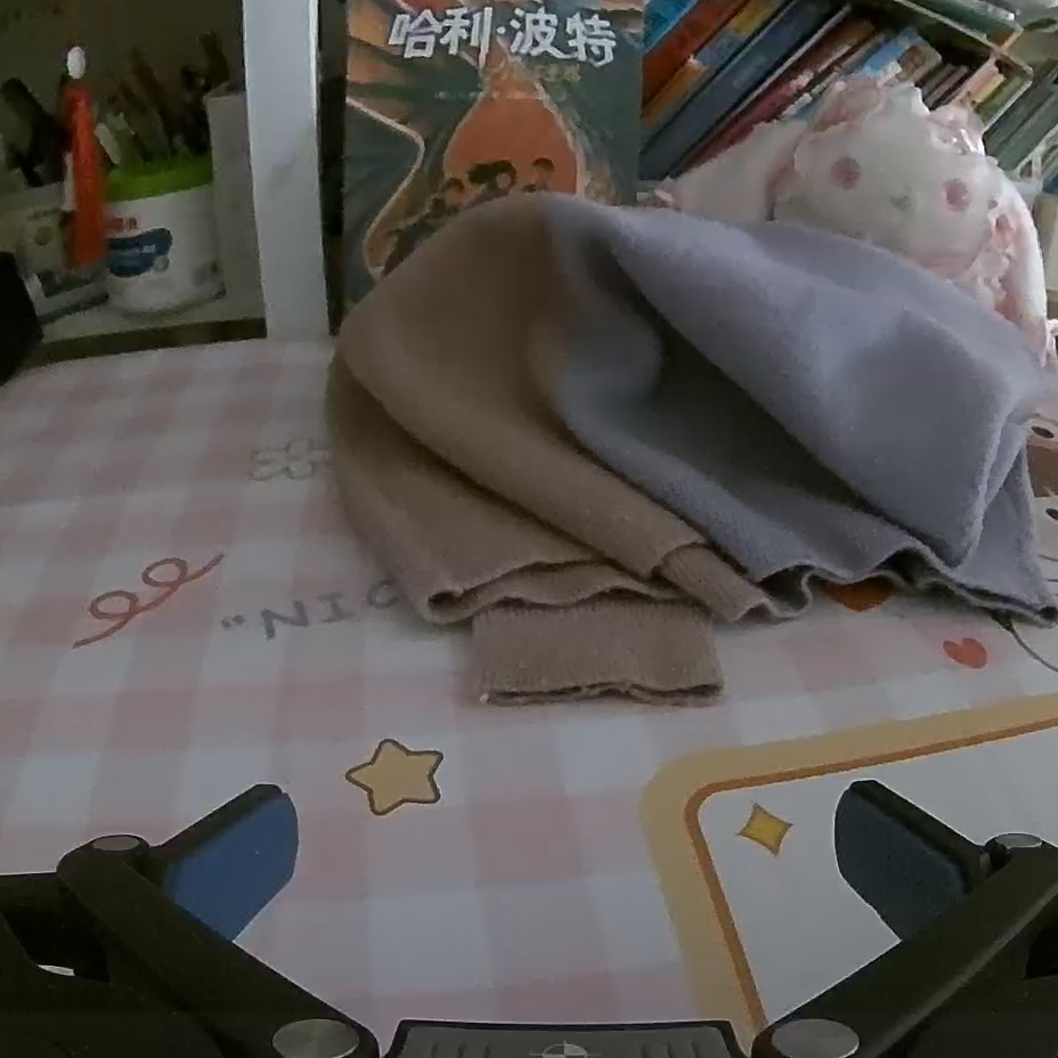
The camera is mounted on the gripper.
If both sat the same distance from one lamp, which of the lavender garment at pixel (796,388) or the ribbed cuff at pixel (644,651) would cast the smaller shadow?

The ribbed cuff.

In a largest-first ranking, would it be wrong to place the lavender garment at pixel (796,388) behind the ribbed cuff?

Yes.

